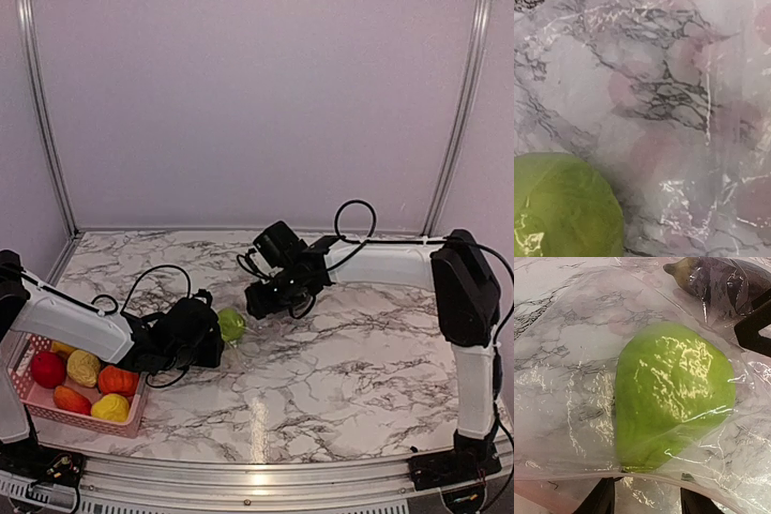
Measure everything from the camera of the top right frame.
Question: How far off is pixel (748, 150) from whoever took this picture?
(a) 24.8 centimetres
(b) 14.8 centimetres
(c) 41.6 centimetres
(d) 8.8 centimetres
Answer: (b) 14.8 centimetres

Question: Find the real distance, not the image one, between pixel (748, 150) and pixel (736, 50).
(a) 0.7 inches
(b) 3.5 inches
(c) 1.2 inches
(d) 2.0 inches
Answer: (d) 2.0 inches

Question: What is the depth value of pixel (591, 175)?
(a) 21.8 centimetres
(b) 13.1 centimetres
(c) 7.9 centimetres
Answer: (b) 13.1 centimetres

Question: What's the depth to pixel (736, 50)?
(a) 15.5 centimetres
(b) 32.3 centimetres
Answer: (a) 15.5 centimetres

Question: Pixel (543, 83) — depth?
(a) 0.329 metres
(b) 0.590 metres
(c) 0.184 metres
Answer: (c) 0.184 metres

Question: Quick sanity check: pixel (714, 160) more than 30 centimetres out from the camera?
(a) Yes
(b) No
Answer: (b) No

